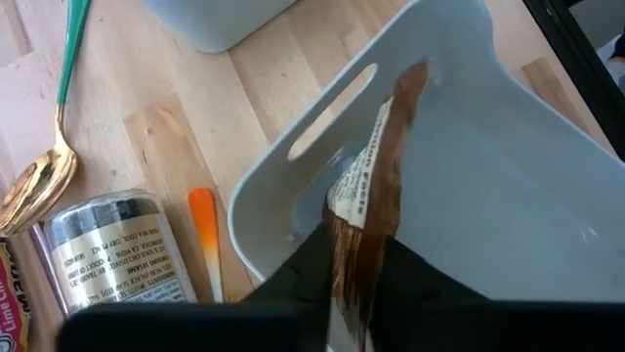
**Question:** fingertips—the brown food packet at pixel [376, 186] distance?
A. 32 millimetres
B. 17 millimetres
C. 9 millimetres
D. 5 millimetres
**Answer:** A

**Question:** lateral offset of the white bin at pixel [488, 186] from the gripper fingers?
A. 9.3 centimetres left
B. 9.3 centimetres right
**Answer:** B

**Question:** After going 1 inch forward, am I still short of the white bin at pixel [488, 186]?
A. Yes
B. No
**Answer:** A

